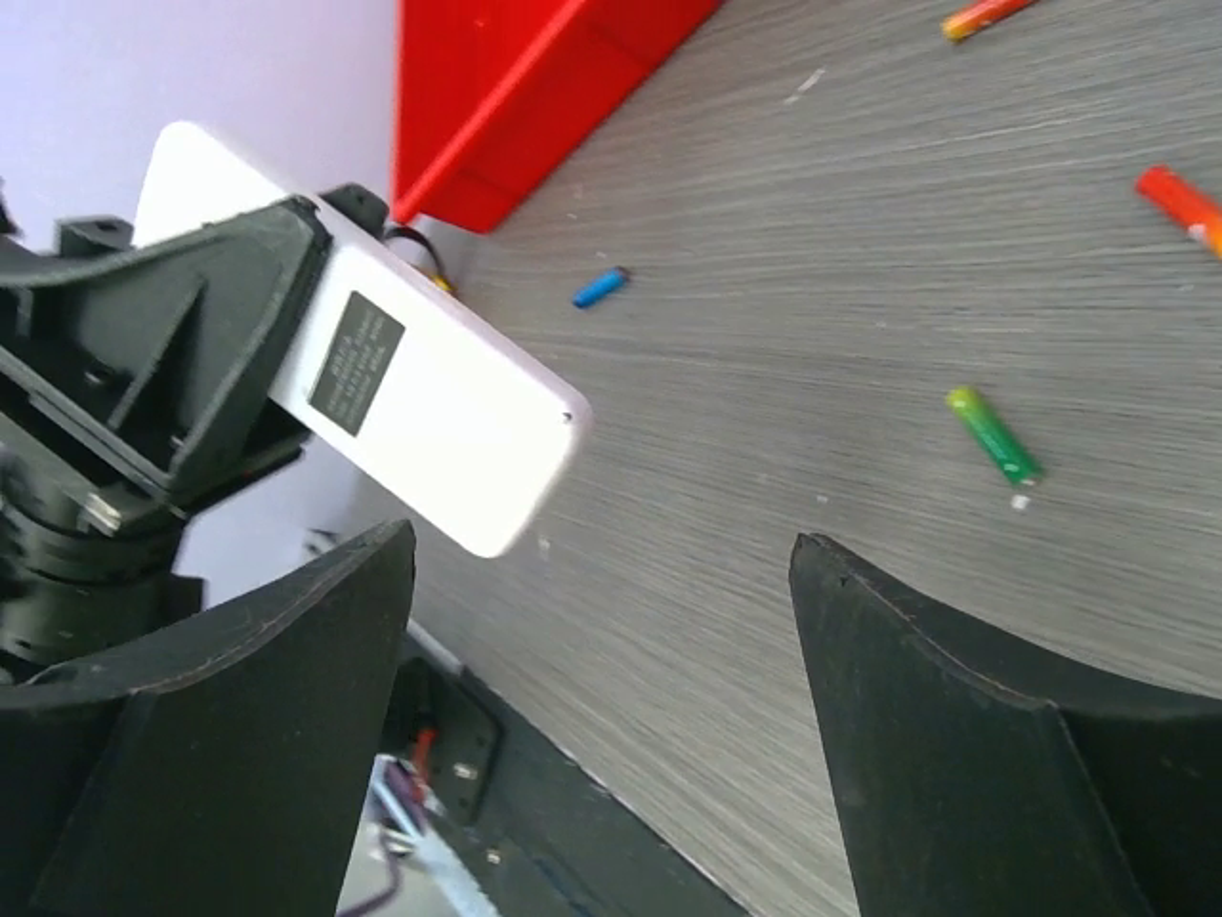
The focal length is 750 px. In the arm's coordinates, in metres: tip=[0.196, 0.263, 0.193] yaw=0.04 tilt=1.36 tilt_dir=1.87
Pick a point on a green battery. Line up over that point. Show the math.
Green battery: at (995, 438)
Spot straight below the gripper: (1001, 629)
Error right in the picture ≈ 0.014 m
Error up in the picture ≈ 0.064 m
Picture right, in the arm's axes = (cos(yaw), sin(yaw)) = (cos(0.04), sin(0.04)) = (0.999, 0.040)
Picture up, in the arm's axes = (-sin(yaw), cos(yaw)) = (-0.040, 0.999)
Move = error right × picture right + error up × picture up = 0.014 × (0.999, 0.040) + 0.064 × (-0.040, 0.999) = (0.011, 0.064) m
New position = tip + move = (0.196, 0.263) + (0.011, 0.064) = (0.207, 0.327) m
Distance to move = √(0.011² + 0.064²) = 0.065 m
Lined up before the move (within 0.02 m)? 0.065 ≥ 0.02, so no
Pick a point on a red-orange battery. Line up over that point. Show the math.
Red-orange battery: at (1159, 186)
Spot straight below the gripper: (1001, 629)
Error right in the picture ≈ 0.078 m
Error up in the picture ≈ 0.131 m
Picture right, in the arm's axes = (cos(yaw), sin(yaw)) = (cos(0.04), sin(0.04)) = (0.999, 0.040)
Picture up, in the arm's axes = (-sin(yaw), cos(yaw)) = (-0.040, 0.999)
Move = error right × picture right + error up × picture up = 0.078 × (0.999, 0.040) + 0.131 × (-0.040, 0.999) = (0.073, 0.134) m
New position = tip + move = (0.196, 0.263) + (0.073, 0.134) = (0.269, 0.397) m
Distance to move = √(0.073² + 0.134²) = 0.153 m
Lined up before the move (within 0.02 m)? 0.153 ≥ 0.02, so no
